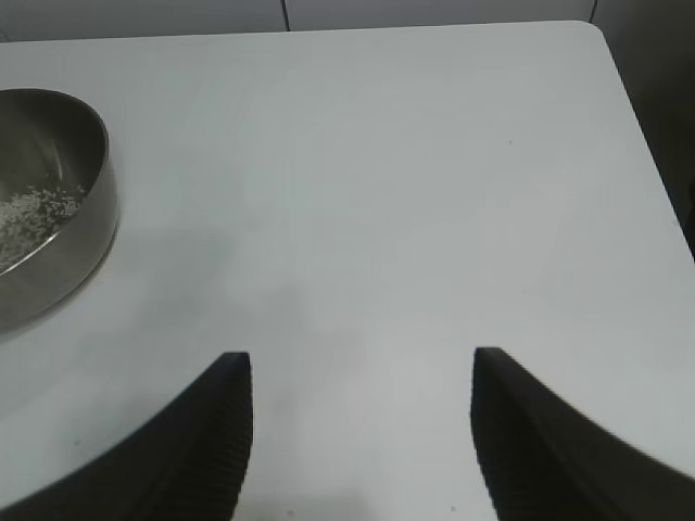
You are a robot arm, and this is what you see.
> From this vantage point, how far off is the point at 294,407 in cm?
32.8 cm
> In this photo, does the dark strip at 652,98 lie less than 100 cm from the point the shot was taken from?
yep
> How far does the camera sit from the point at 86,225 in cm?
36.4 cm
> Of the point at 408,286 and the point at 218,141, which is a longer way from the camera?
the point at 218,141
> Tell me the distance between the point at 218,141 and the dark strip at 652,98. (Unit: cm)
51.3 cm
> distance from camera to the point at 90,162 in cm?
42.4 cm
